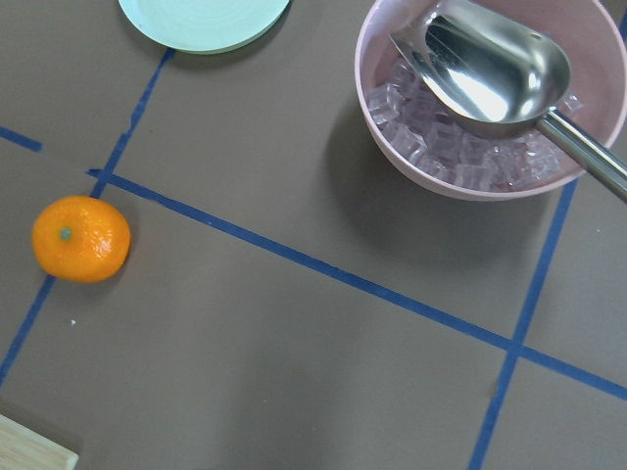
- Could you tell me how far apart the spot at pixel <286, 80> and the spot at pixel <213, 181> really are (metres)? Leave out the unit.
= 0.122
- How far does the camera sit from the spot at pixel <213, 181> (metres)? Leave out the unit.
= 0.424
- How far off is the spot at pixel <286, 80> from whoever took this picture (metres)? Leave out the unit.
= 0.440
- Estimate depth: the spot at pixel <387, 269>. Report lengths in metres. Leave out the unit.
= 0.401
- Estimate the true distance between the spot at pixel <211, 378> and the spot at pixel <192, 32>. Report lengths in metres. Leave out the unit.
= 0.330
- Does the spot at pixel <63, 114> appear closer to the camera than the spot at pixel <458, 35> in this picture? True or false?
= False.
